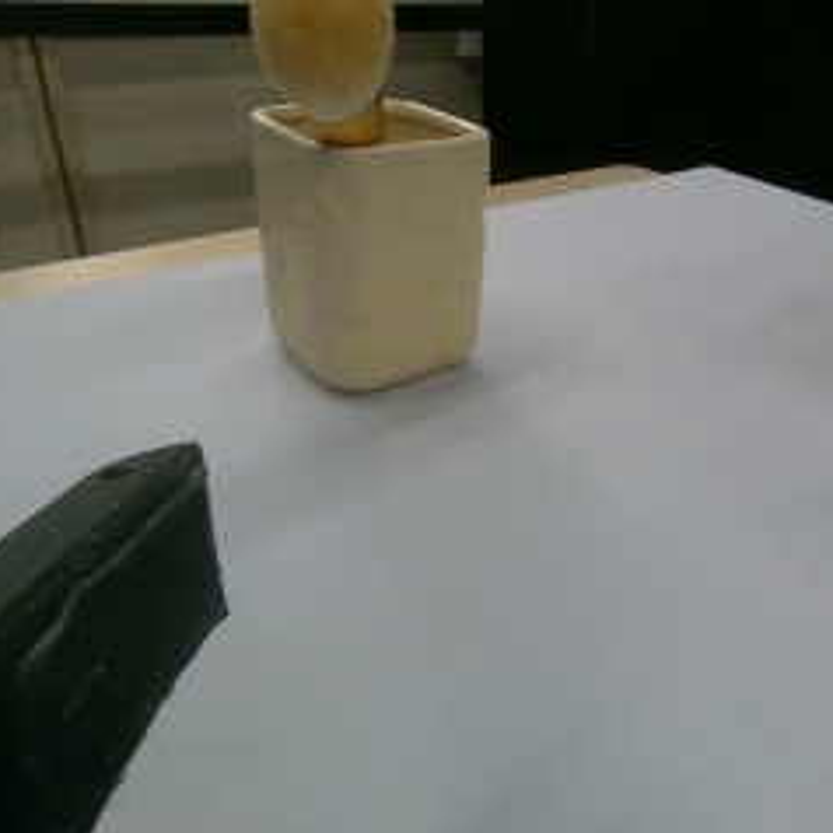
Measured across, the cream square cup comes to 9.4 cm.
